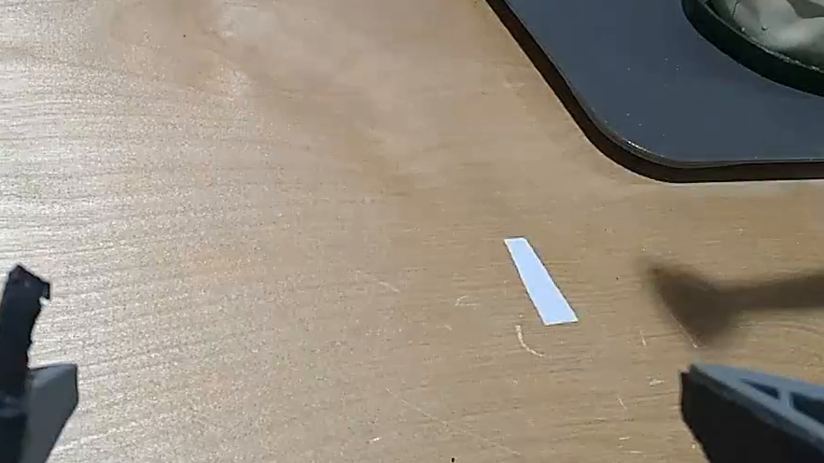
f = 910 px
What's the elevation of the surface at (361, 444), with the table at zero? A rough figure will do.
~0 in
